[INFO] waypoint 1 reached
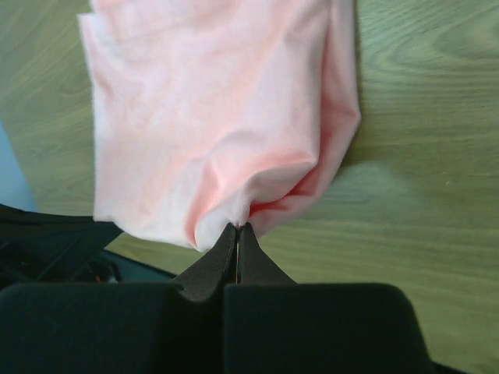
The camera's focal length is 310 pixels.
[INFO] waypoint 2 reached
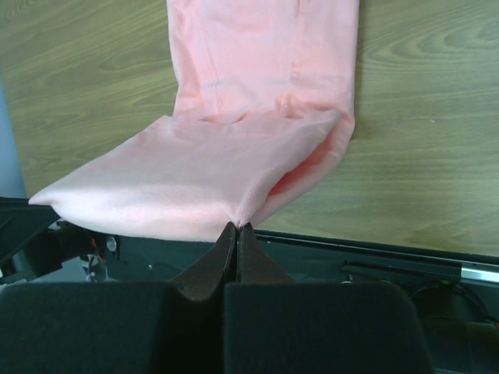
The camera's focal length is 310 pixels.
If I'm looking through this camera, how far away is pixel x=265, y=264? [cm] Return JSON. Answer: {"result_cm": 9.3}
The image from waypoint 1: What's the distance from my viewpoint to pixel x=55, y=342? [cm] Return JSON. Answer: {"result_cm": 3.1}
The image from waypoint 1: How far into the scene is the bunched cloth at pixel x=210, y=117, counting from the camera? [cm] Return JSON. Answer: {"result_cm": 22.3}
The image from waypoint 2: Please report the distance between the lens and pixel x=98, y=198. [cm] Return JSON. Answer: {"result_cm": 22.5}
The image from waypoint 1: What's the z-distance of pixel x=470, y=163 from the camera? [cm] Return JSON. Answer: {"result_cm": 14.6}
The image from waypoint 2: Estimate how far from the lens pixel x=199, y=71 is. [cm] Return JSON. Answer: {"result_cm": 37.8}
